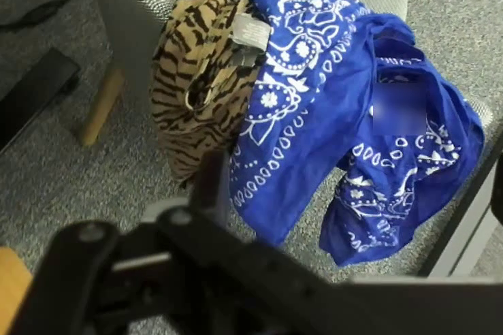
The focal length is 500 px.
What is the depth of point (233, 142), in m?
0.39
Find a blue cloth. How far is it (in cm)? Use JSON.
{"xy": [346, 62], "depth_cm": 35.7}
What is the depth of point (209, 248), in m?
0.10
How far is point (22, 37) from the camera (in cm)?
111.2
